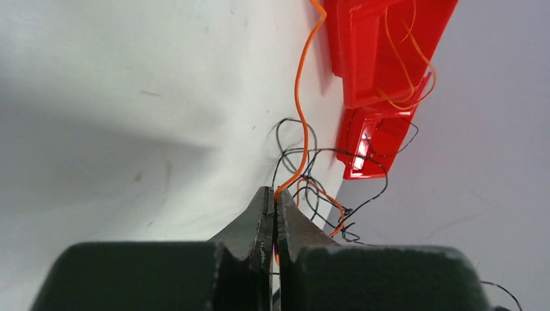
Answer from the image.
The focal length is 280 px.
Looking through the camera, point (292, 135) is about 264 mm away.
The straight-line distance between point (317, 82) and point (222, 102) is 142 mm.
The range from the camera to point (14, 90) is 74 mm.
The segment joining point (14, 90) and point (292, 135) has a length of 207 mm.
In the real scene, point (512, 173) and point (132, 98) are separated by 644 mm, point to point.
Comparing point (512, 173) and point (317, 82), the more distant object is point (512, 173).
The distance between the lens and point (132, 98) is 105 mm.
